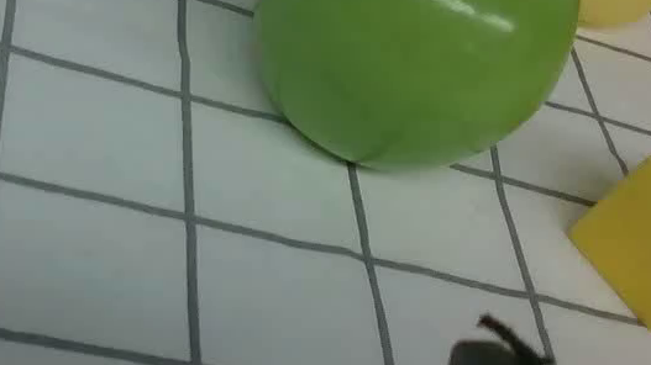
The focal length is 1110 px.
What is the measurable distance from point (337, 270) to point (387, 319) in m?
0.016

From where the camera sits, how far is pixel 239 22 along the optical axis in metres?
0.316

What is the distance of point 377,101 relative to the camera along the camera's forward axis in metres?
0.271

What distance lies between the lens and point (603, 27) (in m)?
0.404

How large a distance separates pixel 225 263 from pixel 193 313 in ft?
0.059

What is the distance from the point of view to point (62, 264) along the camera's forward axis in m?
0.238

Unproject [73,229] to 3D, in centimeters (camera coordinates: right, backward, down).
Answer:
(-5.6, -24.5, 1.1)

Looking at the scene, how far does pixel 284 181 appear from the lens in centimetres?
28.6

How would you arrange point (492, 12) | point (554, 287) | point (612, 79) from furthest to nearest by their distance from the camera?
point (612, 79) > point (554, 287) > point (492, 12)

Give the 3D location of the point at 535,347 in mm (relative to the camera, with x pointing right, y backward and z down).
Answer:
(52, -293, 41)

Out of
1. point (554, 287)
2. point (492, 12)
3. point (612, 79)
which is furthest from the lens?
point (612, 79)

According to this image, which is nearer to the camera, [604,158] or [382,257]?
[382,257]

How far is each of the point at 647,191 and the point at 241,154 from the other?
0.107 m

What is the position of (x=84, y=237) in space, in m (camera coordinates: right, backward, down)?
(-0.054, -0.245, 0.012)

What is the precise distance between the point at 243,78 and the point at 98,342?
0.324 feet

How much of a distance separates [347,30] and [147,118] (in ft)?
0.180

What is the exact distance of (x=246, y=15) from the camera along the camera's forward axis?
319mm

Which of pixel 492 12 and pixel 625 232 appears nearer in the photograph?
pixel 492 12

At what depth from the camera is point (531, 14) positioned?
26.7 centimetres

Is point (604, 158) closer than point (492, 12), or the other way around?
point (492, 12)

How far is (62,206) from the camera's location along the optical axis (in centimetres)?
24.7

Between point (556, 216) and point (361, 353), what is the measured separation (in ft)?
0.302

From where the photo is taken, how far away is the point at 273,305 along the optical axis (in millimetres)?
260
